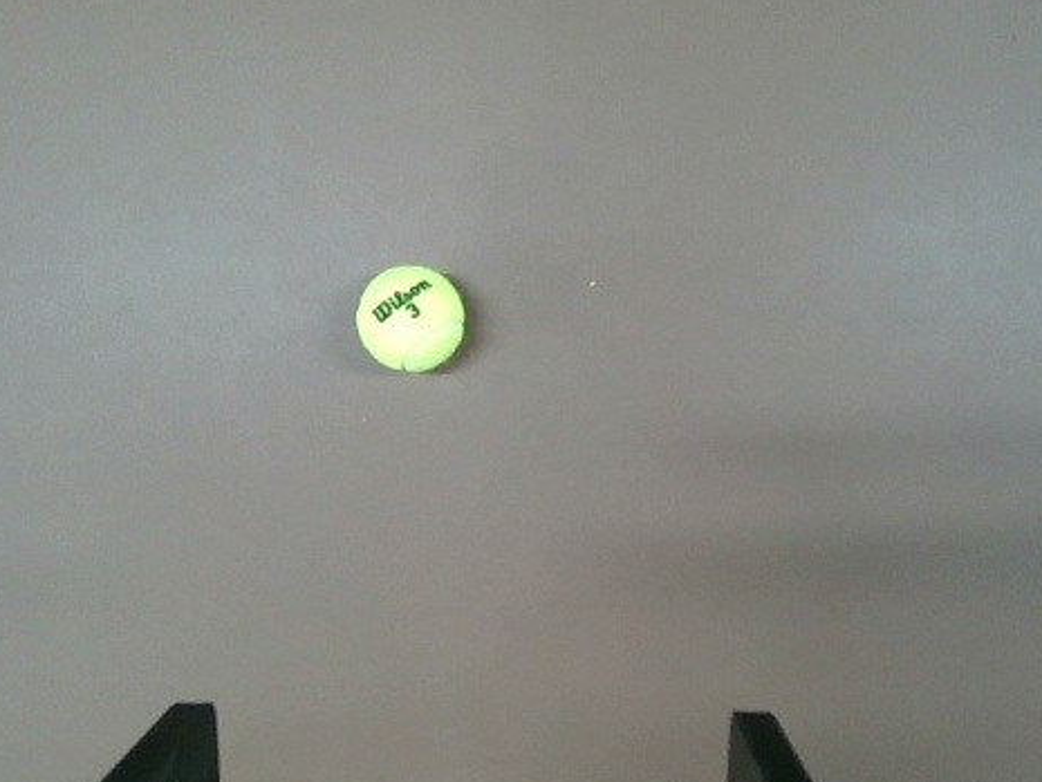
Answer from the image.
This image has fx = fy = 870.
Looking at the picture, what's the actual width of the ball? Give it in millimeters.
71 mm
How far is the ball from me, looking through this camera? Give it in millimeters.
538 mm
